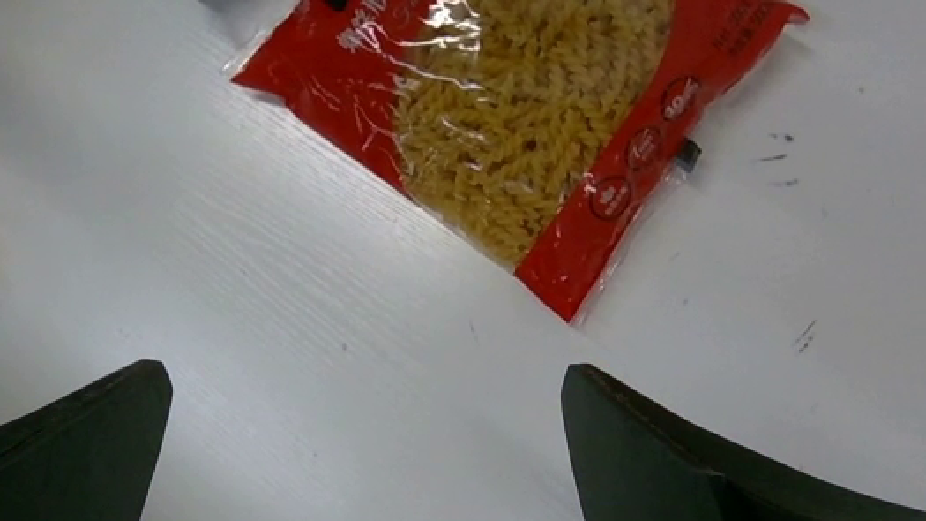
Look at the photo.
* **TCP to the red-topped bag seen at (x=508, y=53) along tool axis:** 21.4 centimeters
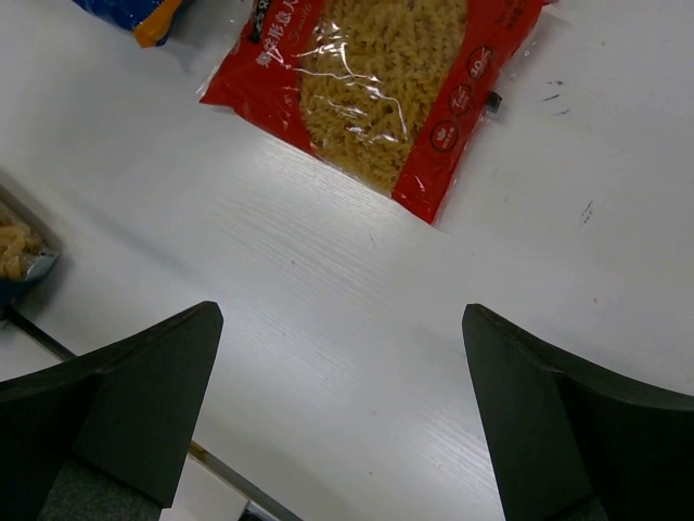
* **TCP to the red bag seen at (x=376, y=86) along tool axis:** 20.8 centimeters
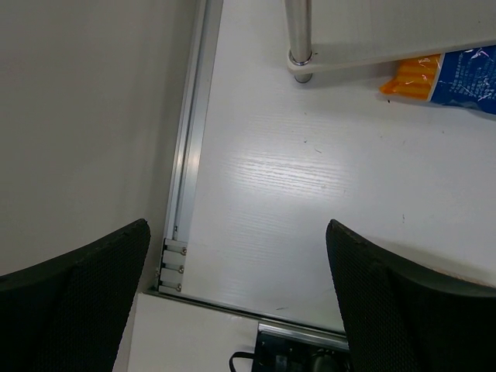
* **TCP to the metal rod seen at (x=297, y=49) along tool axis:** 26.0 centimeters
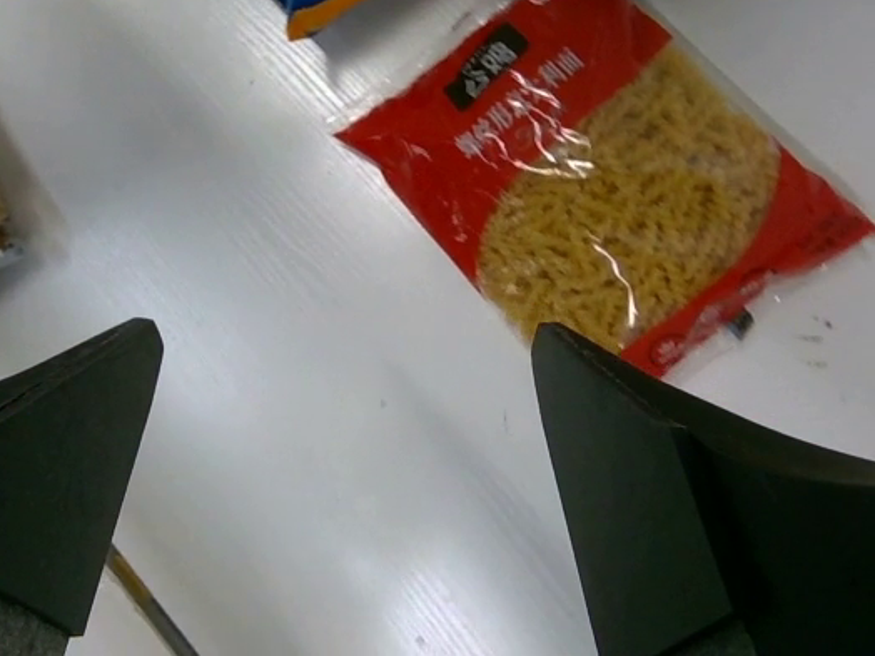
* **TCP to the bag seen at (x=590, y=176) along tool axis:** 16.1 centimeters
